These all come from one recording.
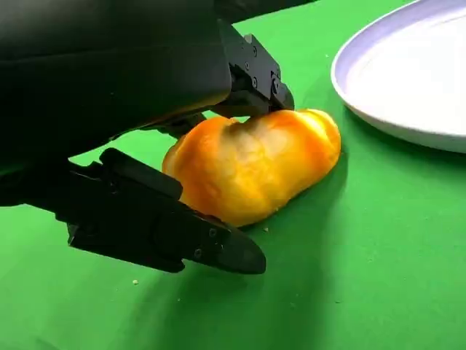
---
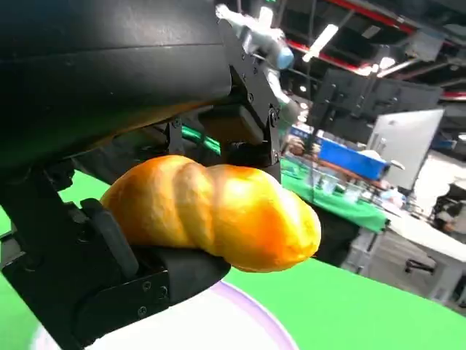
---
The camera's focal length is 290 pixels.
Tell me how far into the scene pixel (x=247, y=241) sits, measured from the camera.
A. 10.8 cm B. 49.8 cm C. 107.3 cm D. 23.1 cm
A
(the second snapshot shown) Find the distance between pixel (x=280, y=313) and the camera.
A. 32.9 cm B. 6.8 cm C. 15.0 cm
A
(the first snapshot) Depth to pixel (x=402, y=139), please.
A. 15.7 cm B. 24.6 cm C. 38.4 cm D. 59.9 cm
A
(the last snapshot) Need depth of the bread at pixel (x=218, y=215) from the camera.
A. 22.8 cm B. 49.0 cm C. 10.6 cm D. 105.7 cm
C
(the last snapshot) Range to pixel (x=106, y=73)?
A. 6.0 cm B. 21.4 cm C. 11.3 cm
A
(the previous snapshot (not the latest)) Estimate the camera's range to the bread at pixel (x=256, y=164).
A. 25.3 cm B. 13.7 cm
B
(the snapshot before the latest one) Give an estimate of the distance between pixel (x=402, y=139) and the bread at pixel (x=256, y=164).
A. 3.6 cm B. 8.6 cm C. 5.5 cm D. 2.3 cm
B
